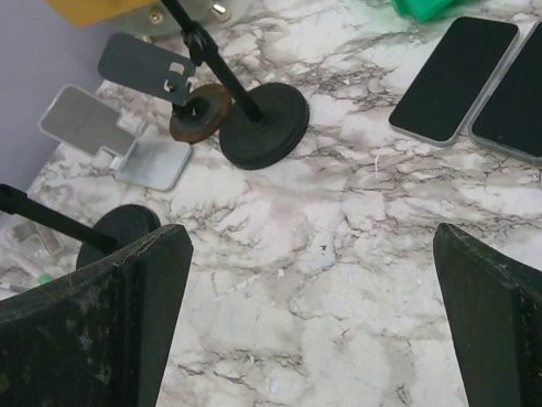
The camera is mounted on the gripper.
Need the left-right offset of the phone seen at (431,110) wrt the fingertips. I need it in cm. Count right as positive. 10.7
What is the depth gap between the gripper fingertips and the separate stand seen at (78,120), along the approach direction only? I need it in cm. 28.5
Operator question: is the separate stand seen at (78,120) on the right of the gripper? no
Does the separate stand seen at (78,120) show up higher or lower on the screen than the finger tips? higher
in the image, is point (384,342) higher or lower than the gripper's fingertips lower
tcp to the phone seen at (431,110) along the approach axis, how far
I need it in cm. 23.2
